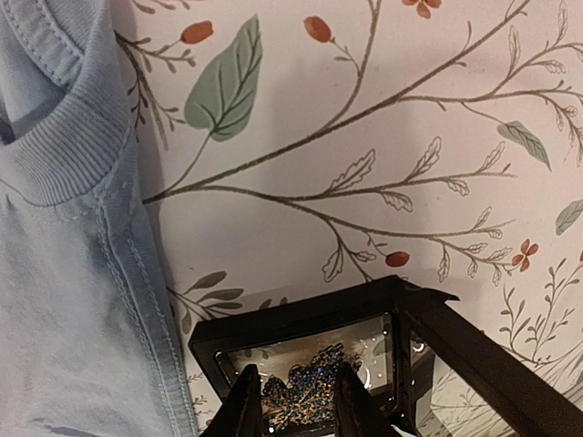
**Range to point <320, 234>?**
Approximately 0.09 m.

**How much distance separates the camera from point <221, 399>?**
Approximately 0.10 m.

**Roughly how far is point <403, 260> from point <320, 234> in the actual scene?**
Approximately 0.03 m.

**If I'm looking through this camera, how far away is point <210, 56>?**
Approximately 0.07 m.

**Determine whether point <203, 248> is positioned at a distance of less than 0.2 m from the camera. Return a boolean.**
True

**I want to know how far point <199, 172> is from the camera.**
Approximately 0.08 m.

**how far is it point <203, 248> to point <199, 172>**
Approximately 0.02 m.

